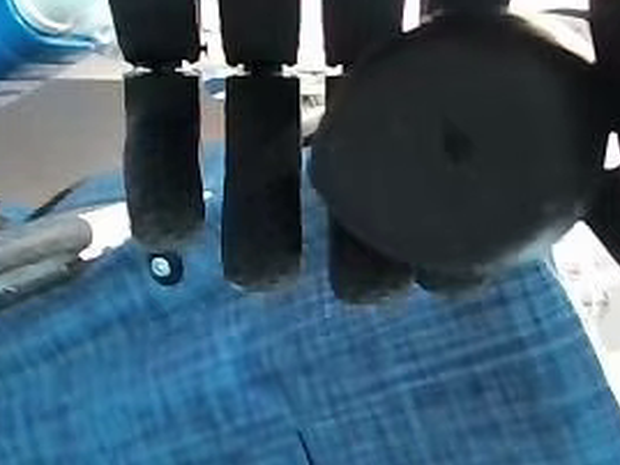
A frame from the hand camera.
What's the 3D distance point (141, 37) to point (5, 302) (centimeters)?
approximately 16.3 centimeters

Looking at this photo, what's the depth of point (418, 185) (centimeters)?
approximately 8.4 centimeters

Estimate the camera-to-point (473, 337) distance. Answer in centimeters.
approximately 19.9 centimeters

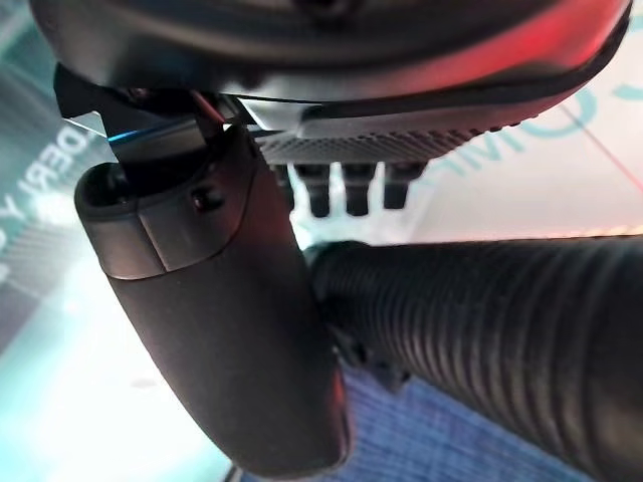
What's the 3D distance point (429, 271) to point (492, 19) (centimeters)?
approximately 7.0 centimeters

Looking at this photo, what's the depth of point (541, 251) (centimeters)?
approximately 7.6 centimeters

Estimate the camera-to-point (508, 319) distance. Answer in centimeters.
approximately 7.2 centimeters

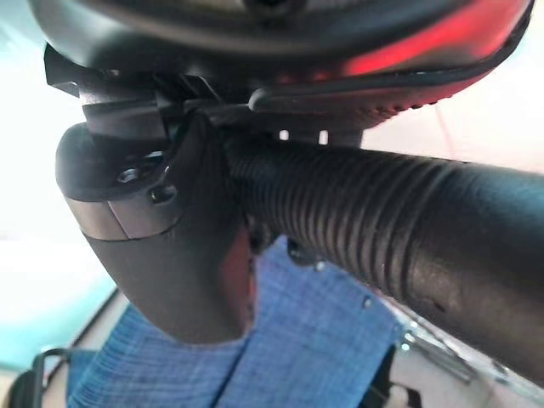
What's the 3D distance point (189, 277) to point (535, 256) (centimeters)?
approximately 6.7 centimeters

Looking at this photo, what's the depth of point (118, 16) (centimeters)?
approximately 3.9 centimeters

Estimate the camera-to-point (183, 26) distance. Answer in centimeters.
approximately 4.0 centimeters

